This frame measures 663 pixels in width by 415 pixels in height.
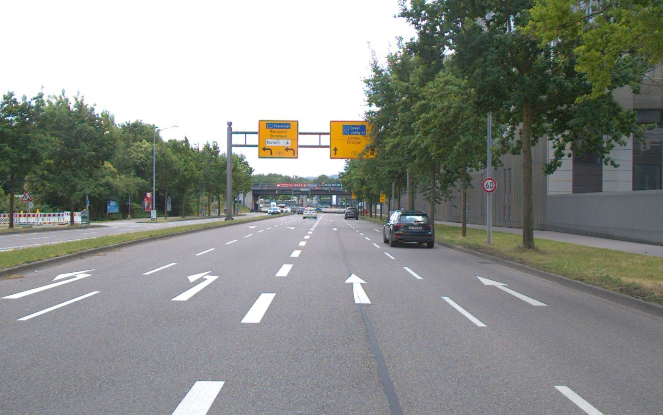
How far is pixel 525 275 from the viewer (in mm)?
16021

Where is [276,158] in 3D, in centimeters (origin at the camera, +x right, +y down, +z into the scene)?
(-447, -378, 5467)

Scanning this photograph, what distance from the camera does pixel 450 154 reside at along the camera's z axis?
3390 cm

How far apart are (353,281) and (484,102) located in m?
12.8

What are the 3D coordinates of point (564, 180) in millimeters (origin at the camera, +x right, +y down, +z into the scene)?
(14144, -1551, 40545)

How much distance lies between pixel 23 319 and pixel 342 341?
429cm

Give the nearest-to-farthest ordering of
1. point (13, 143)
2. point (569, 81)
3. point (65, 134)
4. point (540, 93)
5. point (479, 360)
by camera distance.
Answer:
1. point (479, 360)
2. point (569, 81)
3. point (540, 93)
4. point (13, 143)
5. point (65, 134)

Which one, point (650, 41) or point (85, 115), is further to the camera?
point (85, 115)

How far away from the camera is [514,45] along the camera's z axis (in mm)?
19362

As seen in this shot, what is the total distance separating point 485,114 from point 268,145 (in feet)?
104

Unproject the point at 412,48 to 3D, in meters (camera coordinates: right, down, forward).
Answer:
(2.50, -4.68, 20.76)

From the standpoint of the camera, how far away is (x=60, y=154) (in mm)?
50144

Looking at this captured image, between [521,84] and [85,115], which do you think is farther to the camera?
[85,115]

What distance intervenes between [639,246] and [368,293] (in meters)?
17.8

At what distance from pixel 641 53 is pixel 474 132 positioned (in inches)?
679

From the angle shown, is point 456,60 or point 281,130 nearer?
point 456,60

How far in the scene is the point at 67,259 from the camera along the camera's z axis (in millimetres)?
17213

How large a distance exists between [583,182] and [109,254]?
30.1 m

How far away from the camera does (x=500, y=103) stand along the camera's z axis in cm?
2291

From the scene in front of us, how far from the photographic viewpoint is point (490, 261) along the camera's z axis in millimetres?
20236

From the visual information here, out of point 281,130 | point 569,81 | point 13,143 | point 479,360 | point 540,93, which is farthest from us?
point 281,130

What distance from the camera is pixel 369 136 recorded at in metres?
48.6

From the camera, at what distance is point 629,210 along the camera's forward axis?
29446mm
